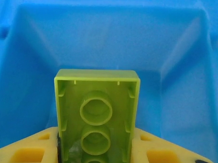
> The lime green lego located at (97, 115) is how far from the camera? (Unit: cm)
Its depth is about 7.9 cm.
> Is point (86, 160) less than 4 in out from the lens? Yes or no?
Yes
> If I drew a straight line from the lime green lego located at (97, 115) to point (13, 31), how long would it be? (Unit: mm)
Just about 96 mm.
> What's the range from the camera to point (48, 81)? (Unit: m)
About 0.204 m from the camera.
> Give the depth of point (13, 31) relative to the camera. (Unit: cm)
Approximately 12.9 cm.
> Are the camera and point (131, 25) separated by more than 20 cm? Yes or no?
No
